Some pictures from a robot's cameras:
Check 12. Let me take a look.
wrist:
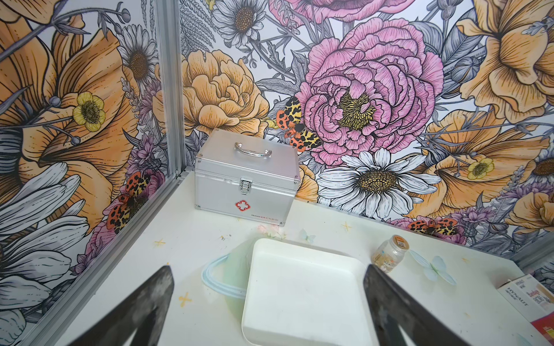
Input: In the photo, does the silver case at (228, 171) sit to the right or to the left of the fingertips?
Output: left
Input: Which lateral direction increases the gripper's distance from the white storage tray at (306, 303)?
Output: left
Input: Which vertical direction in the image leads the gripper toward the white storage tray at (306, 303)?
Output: down
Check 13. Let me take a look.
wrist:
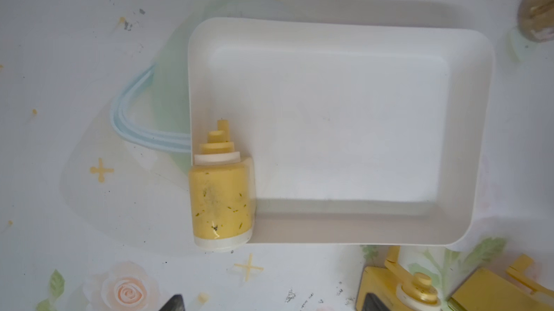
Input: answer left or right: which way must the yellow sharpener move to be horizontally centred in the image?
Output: left
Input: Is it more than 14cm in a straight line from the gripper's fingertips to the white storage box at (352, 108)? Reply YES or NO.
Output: YES
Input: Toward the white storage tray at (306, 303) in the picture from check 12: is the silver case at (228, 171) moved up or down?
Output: down
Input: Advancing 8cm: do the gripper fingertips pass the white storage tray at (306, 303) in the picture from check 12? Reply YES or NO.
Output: NO
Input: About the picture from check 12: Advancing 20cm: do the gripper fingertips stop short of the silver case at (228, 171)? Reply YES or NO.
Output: YES
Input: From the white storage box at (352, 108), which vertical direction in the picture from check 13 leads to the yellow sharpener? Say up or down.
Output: down
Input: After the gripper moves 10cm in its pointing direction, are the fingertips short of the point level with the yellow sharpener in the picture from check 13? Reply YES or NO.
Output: NO
